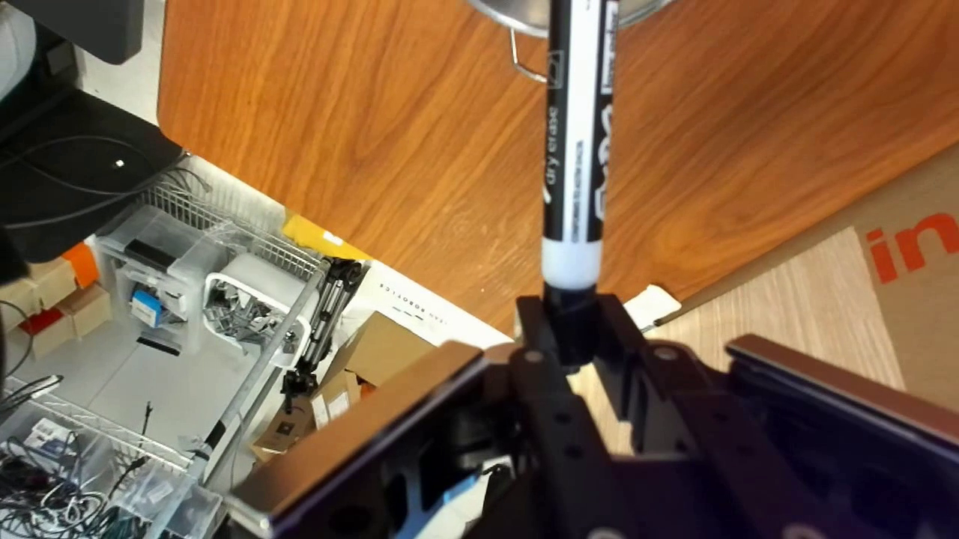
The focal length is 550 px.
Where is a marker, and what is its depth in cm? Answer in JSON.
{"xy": [578, 174], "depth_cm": 14.0}
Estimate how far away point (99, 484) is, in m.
1.078
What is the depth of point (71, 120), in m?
1.270
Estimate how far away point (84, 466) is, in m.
1.053
